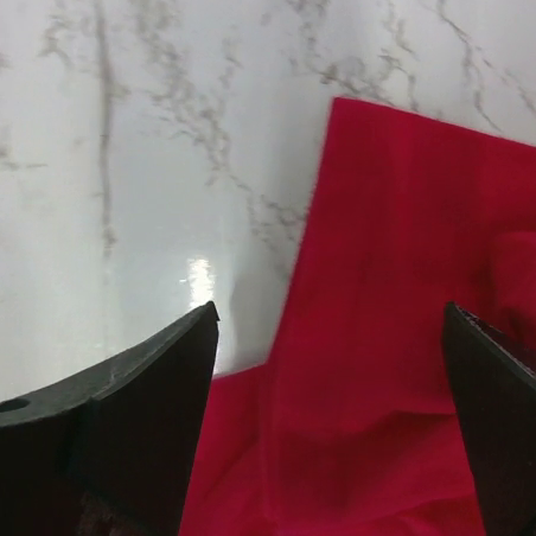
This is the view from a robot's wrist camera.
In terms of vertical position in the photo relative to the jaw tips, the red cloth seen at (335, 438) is further down.
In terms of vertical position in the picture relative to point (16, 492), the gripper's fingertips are further up.
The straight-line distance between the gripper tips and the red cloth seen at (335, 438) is 4.5 cm.
